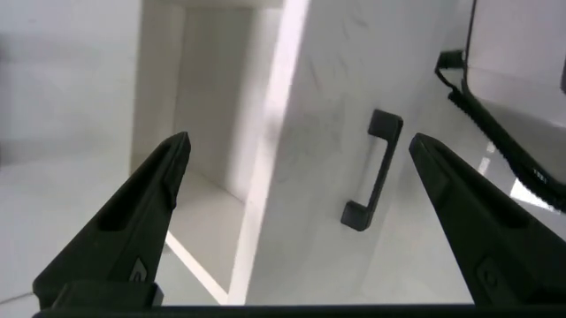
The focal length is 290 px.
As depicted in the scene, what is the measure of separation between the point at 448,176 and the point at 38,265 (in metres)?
0.363

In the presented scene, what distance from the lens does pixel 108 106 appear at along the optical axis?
279 millimetres

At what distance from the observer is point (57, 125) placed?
258 mm

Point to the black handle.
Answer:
[382,176]

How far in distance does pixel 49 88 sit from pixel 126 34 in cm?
8.1

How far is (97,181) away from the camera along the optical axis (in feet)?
0.969

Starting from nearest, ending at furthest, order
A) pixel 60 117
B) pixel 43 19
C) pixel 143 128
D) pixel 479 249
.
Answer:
pixel 479 249 < pixel 43 19 < pixel 60 117 < pixel 143 128

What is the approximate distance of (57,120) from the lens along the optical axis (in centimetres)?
25.6

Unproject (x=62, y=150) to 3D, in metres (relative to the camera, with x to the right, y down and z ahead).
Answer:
(-0.202, -0.013, 0.267)

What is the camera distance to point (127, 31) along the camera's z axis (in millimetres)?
270

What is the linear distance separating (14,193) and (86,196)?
0.176ft

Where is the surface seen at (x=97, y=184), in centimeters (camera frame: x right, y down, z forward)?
(-18.8, 2.0, 29.6)

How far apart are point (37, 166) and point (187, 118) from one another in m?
0.147

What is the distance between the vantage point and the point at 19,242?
0.881 ft

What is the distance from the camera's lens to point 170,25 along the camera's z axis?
292 mm

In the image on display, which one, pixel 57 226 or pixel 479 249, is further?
pixel 57 226

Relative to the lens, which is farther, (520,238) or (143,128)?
(143,128)

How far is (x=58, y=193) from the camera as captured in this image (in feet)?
0.905
